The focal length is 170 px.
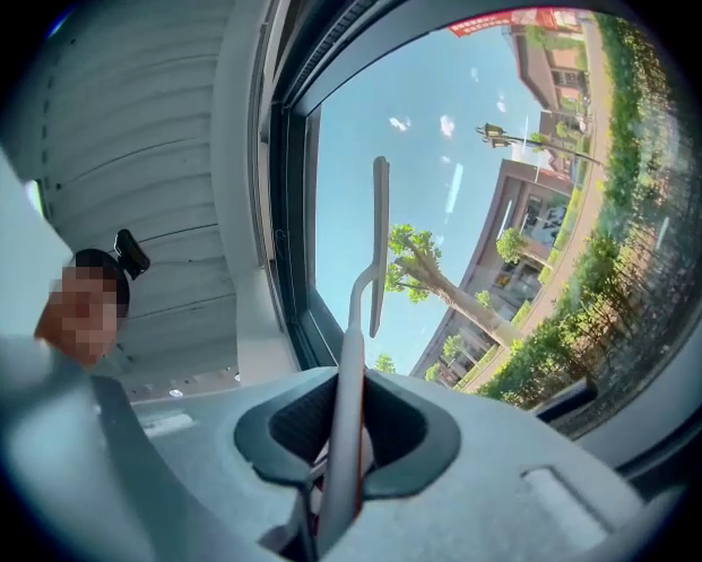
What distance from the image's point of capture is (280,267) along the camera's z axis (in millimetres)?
569

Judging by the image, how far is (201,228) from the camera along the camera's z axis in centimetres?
108.4

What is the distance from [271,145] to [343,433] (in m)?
0.597

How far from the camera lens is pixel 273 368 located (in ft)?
1.859

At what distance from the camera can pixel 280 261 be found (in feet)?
1.832

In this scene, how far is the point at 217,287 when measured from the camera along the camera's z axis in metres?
1.364

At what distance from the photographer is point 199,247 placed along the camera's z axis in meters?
1.133

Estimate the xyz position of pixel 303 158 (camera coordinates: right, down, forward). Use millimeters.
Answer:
(-144, -369, 446)

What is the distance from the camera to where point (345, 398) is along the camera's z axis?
0.268 ft

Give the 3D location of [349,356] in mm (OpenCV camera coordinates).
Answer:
(-1, 47, 101)

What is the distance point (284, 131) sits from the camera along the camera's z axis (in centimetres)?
35.9

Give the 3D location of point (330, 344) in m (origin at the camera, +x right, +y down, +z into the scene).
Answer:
(-0.077, 0.238, 0.618)

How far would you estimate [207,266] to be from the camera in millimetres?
1237
